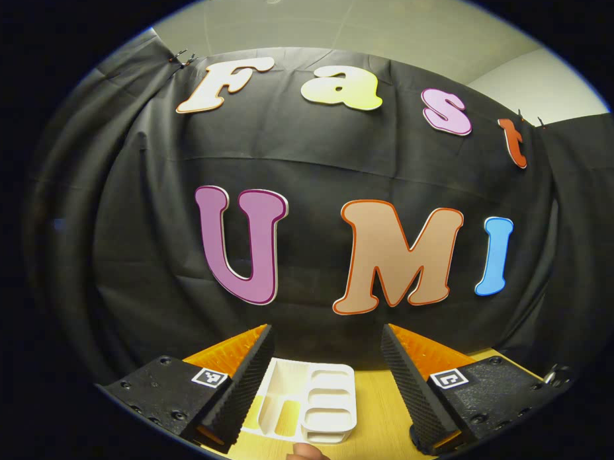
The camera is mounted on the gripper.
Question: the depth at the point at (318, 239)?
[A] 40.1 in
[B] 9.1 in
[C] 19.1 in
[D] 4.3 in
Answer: C

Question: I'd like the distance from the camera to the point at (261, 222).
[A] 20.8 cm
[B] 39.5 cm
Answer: B

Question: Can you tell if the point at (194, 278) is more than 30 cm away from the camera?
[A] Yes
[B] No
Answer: A

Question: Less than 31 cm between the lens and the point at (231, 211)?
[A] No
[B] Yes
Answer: A

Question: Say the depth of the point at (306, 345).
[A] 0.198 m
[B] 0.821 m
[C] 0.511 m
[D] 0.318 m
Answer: C

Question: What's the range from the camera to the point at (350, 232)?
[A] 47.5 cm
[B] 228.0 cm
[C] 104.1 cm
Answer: A

